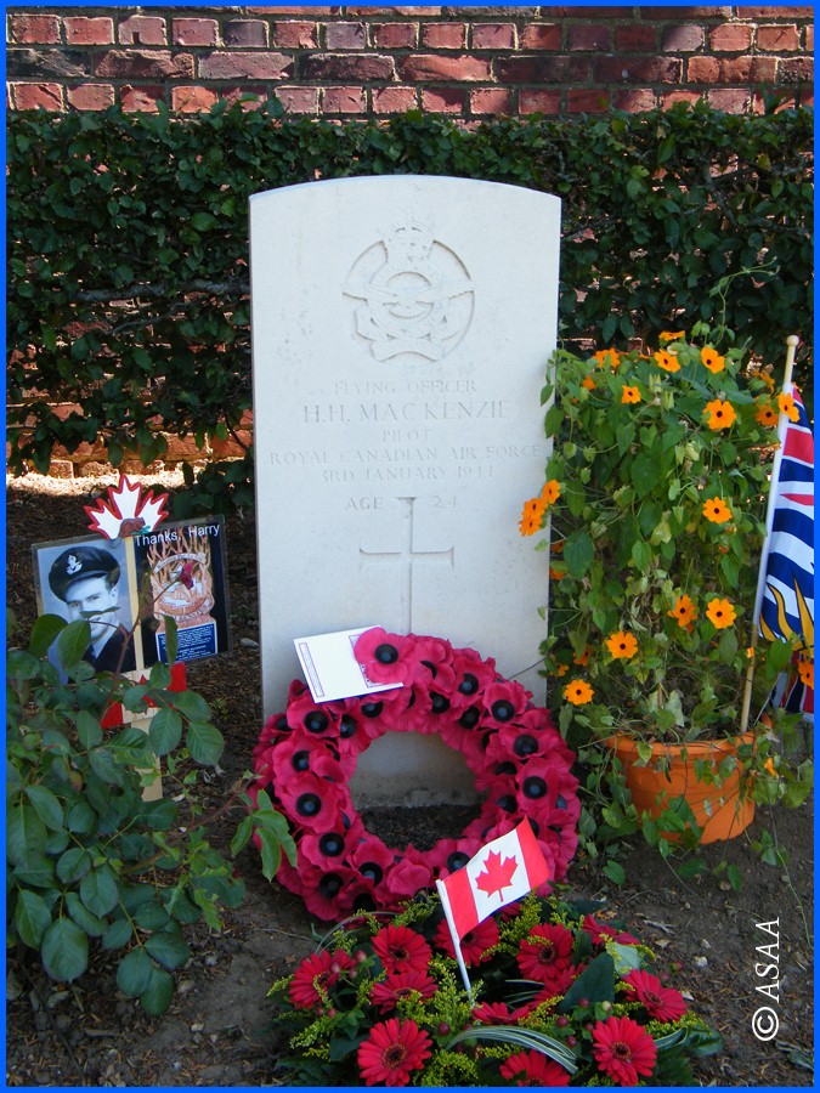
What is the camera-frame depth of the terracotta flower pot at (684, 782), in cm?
254.7
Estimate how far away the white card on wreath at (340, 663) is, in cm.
255.7
